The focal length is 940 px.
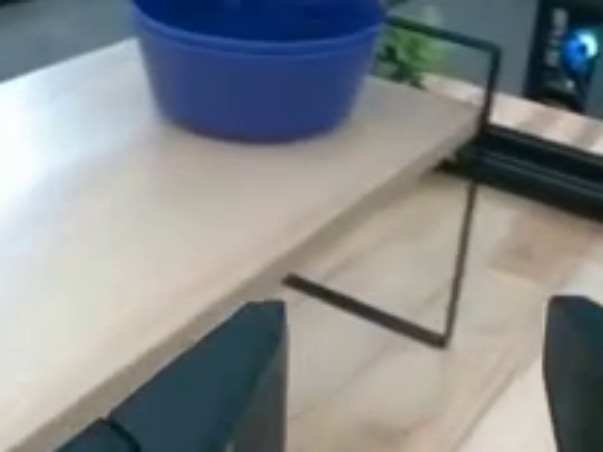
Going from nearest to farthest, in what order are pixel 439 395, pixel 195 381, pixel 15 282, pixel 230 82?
pixel 195 381
pixel 15 282
pixel 230 82
pixel 439 395

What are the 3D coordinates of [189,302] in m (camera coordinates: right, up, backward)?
(-0.036, -0.025, -0.312)

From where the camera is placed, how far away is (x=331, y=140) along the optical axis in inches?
16.90

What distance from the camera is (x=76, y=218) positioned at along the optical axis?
355 mm

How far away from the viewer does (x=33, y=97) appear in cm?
45.4

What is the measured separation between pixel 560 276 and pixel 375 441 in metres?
0.22

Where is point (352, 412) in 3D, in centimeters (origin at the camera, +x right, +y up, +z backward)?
(2.7, -9.7, -49.4)

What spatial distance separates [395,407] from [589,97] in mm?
1886

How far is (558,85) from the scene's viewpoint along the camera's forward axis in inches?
104.13

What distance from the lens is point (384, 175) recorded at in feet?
1.33

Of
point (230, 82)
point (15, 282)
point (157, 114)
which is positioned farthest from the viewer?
point (157, 114)

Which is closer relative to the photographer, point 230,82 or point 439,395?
point 230,82

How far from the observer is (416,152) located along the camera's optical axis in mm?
425

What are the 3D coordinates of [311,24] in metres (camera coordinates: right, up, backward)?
(0.005, 0.098, -0.451)

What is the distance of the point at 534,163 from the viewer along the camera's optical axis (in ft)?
2.48

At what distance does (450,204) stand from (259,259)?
39.2cm

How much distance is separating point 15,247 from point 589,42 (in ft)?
8.16

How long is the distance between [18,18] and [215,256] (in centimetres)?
317.8

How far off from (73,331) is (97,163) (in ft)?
0.39

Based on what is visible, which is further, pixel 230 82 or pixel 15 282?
pixel 230 82

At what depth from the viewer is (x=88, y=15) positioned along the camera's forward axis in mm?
3360

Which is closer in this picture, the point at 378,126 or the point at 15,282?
the point at 15,282

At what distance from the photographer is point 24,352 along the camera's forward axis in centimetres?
28.4
